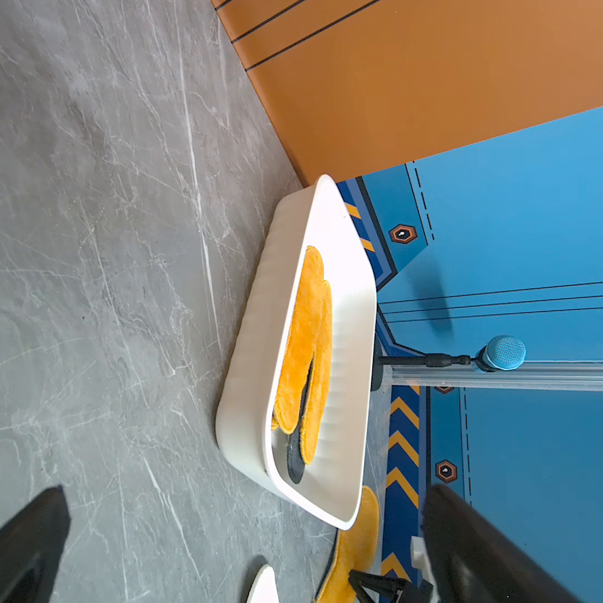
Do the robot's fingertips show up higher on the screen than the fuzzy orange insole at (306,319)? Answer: No
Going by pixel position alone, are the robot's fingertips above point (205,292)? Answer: No
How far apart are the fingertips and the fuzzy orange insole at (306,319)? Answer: Approx. 0.339 meters
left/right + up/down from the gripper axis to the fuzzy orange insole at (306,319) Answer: Right by 0.066 meters / down by 0.126 meters
